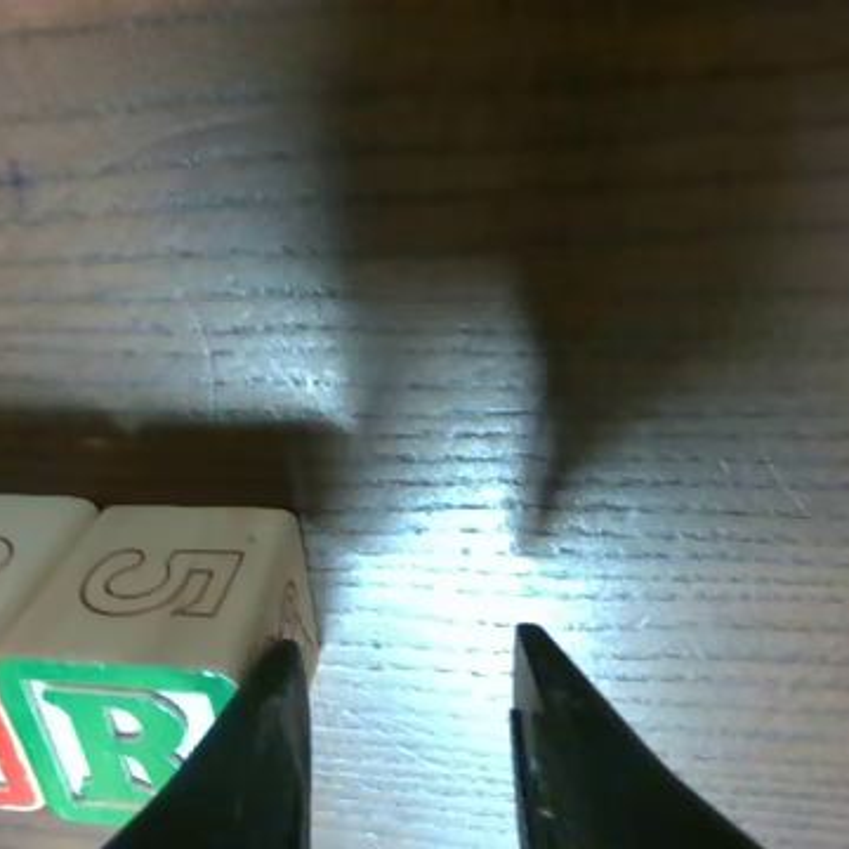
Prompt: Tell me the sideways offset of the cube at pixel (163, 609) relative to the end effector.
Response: From here, 2.7 cm left.

